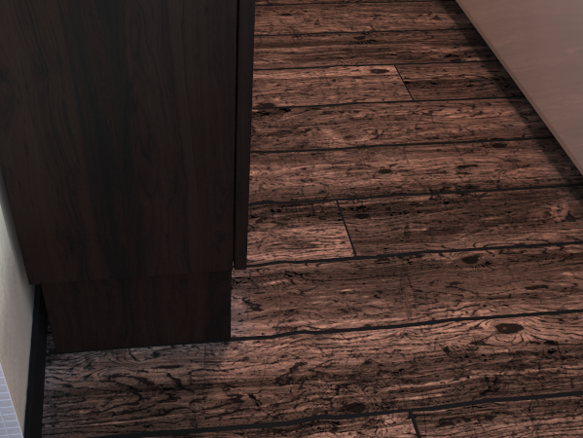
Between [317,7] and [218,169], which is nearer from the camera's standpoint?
[218,169]

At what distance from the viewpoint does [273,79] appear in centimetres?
241

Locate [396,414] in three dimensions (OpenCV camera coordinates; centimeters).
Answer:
(19, 35, 152)

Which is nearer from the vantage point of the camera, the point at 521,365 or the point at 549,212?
the point at 521,365

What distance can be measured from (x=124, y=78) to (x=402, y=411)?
0.77 meters

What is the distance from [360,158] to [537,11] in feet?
1.81

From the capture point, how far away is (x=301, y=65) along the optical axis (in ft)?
8.12

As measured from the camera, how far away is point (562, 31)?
1.98 m

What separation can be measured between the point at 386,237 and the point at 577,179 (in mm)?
545

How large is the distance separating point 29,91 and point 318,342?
0.75 meters

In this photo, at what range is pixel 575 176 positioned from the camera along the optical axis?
2.11m

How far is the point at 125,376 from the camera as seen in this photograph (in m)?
1.55

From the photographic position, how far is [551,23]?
2.03 metres

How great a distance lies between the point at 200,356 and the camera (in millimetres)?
1599

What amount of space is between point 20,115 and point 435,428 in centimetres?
87

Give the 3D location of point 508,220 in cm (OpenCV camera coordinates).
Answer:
(49, 0, 196)

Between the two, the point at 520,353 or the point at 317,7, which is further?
the point at 317,7

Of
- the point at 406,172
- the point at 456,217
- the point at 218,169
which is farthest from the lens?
the point at 406,172

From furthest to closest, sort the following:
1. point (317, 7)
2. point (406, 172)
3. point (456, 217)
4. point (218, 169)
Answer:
1. point (317, 7)
2. point (406, 172)
3. point (456, 217)
4. point (218, 169)

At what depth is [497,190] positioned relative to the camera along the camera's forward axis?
6.72ft

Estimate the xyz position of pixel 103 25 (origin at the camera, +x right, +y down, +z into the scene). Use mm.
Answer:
(-241, -248, 1107)

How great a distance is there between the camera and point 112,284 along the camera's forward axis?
4.83 feet

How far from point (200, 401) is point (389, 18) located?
1631 millimetres
